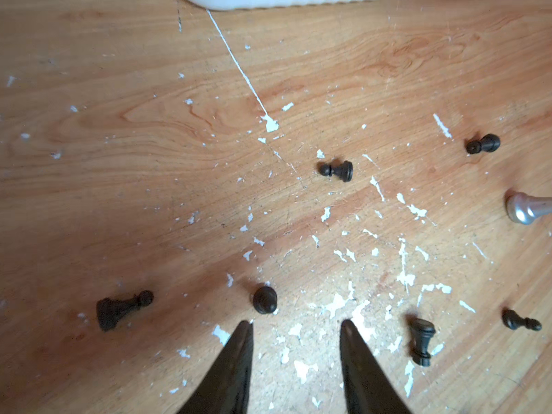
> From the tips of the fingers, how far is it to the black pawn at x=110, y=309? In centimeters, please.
Close to 10 cm.
